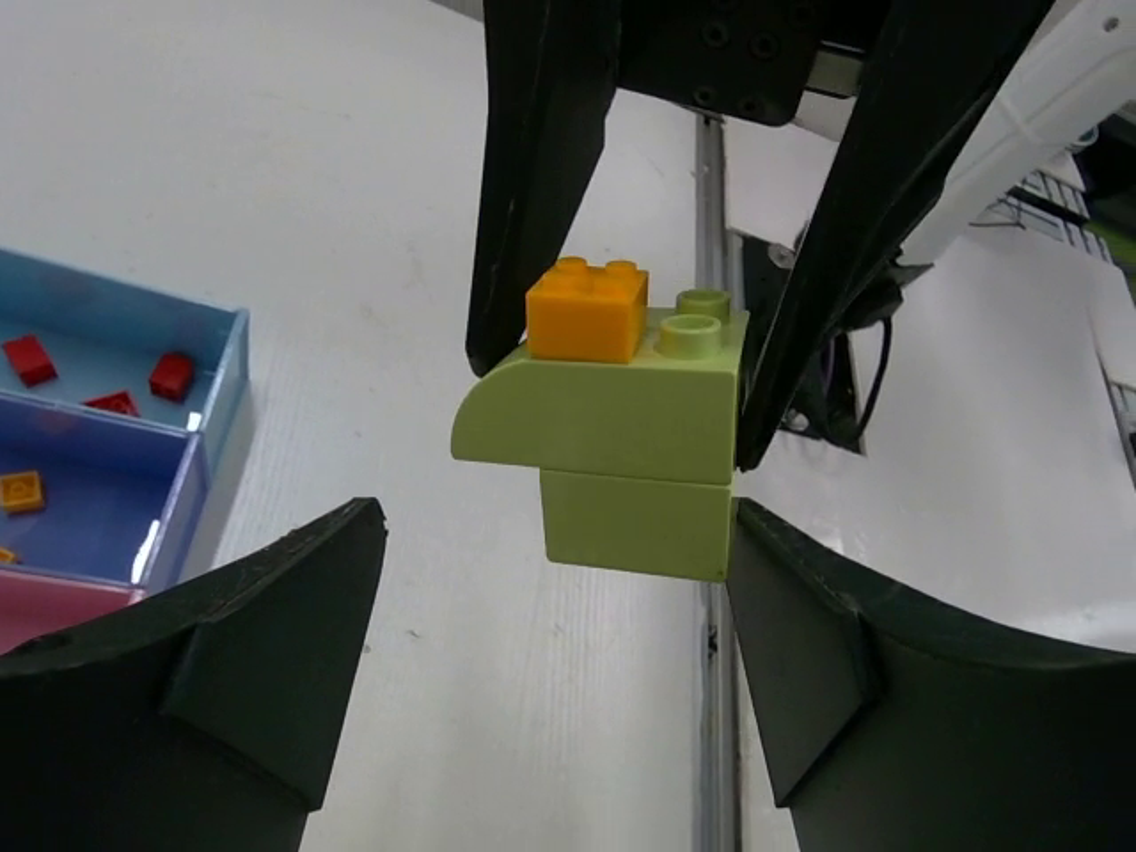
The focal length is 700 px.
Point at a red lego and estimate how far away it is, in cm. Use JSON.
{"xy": [29, 359], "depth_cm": 35.9}
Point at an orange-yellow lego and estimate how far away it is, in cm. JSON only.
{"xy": [586, 309], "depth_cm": 10.4}
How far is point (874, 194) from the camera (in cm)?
9.9
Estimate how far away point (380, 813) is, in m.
0.351
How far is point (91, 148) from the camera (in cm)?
44.3
